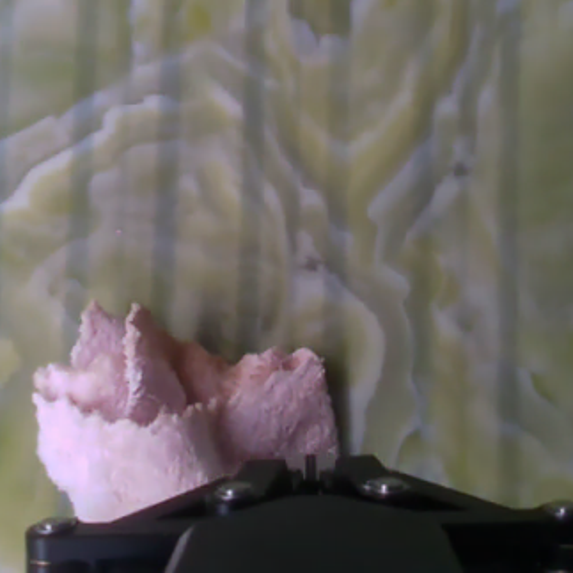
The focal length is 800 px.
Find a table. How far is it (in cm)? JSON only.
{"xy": [554, 201], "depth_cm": 36.9}
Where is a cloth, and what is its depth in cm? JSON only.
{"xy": [180, 423], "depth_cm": 29.1}
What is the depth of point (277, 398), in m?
0.336
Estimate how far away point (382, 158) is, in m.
0.371
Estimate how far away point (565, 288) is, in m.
0.365
